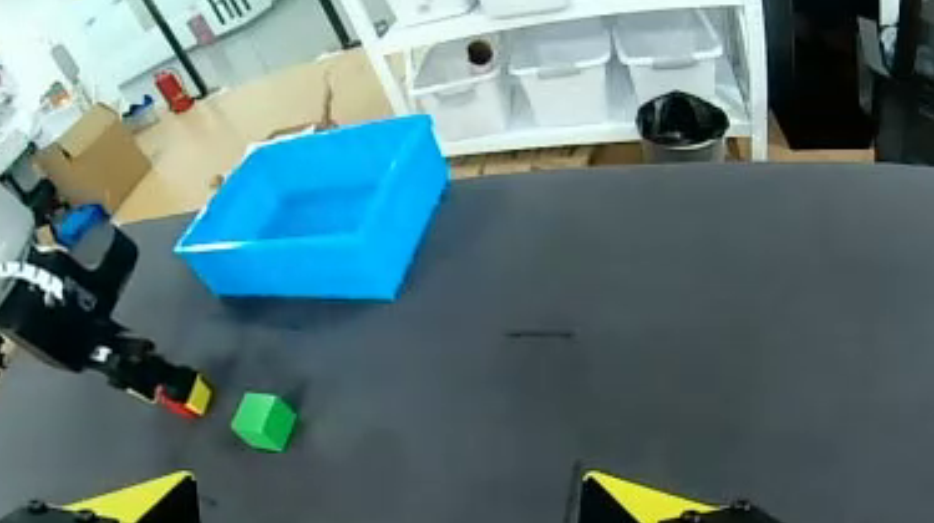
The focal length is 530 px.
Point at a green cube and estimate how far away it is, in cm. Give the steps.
Position in the image: (262, 427)
Opposite edges: (238, 408), (292, 435)
Span in pixels = sqrt((292 - 238)^2 + (435 - 408)^2) = 60 px
Real span ≈ 4.2 cm
Distance from the camera = focal length * real span / span in pixels = 530 * 4.2 / 60 = 37.1 cm
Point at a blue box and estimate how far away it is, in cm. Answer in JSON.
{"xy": [320, 250], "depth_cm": 39.0}
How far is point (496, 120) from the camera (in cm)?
155.2
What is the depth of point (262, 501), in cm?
33.2
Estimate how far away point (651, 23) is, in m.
1.297
